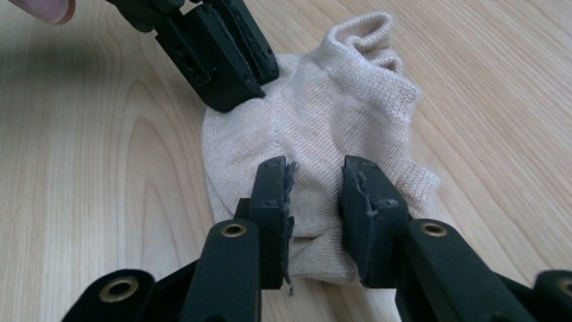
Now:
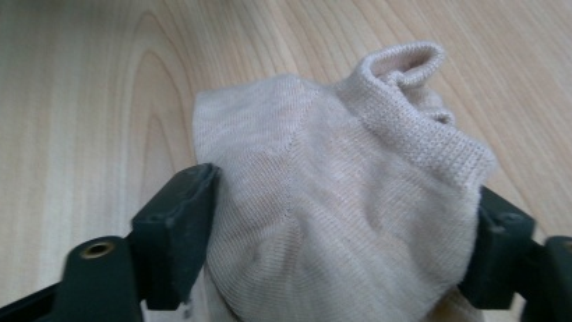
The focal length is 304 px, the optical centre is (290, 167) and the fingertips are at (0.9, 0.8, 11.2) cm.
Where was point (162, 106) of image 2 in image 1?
[157, 172]
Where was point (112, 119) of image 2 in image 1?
[108, 189]
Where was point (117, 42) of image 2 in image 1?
[109, 112]
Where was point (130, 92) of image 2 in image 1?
[125, 161]
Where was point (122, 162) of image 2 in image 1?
[120, 232]
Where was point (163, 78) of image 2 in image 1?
[156, 144]
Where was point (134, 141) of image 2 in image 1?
[131, 210]
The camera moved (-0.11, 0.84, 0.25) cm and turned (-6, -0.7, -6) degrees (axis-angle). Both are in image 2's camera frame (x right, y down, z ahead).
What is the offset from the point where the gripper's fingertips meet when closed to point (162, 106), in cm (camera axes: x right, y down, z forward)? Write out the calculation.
In image 1: (157, 172)
Lens distortion: small
Corrected for the turn = (157, 172) rotated by (6, 0.7, 6) degrees = (162, 126)
Shift in y = 126 - 106 = 20 px
Pixels from centre = 126 - 167 = -41 px
Depth = (focal length * move down - pixels from centre * move ahead) / shift = (304 * 0.84 - (-41) * 0.25) / 20 = (255.36 - (-10.25)) / 20 = 265.61 / 20 = 13.3 cm
Right of the camera = (x - centre x) * depth / focal length = (162 - 290) * 13.3 / 304 = -5.6 cm
Down from the camera = (y - centre y) * depth / focal length = (106 - 167) * 13.3 / 304 = -2.7 cm
From the fingertips = (right, down, depth) - fingertips = (-5.6, -2.7, 13.3) - (0.9, 0.8, 11.2) = (-6.5, -3.5, 2.1) cm
Would the fingertips close on that exact spot? no
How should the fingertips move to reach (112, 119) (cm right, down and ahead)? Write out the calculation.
In image 1: (108, 189)
Lens distortion: small
Corrected for the turn = (108, 189) rotated by (6, 0.7, 6) degrees = (113, 138)
Shift in y = 138 - 119 = 19 px
Pixels from centre = 138 - 167 = -29 px
Depth = (focal length * move down - pixels from centre * move ahead) / shift = (304 * 0.84 - (-29) * 0.25) / 19 = (255.36 - (-7.25)) / 19 = 262.61 / 19 = 13.8 cm
Right of the camera = (x - centre x) * depth / focal length = (112 - 290) * 13.8 / 304 = -8.1 cm
Down from the camera = (y - centre y) * depth / focal length = (119 - 167) * 13.8 / 304 = -2.2 cm
From the fingertips = (right, down, depth) - fingertips = (-8.1, -2.2, 13.8) - (0.9, 0.8, 11.2) = (-9.0, -3.0, 2.6) cm
Would the fingertips close on that exact spot? no
